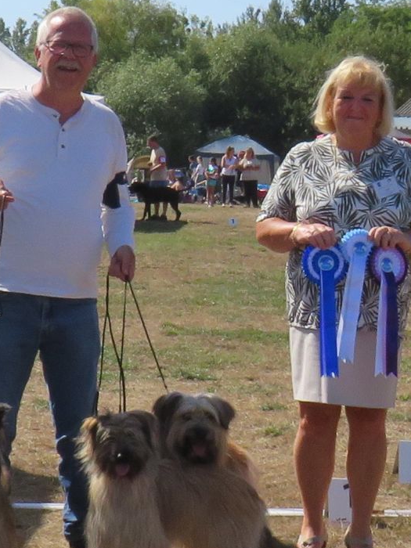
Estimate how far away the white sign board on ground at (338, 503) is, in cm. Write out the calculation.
Edge pixels: (338, 478), (338, 523)
Physical size ≈ 20.1 cm
Apparent size = 523 - 478 = 45 px
Focal length ≈ 1170 px
Distance from the camera = focal length · physical size / apparent size = 1170 · 20.1 / 45 = 522.6 cm
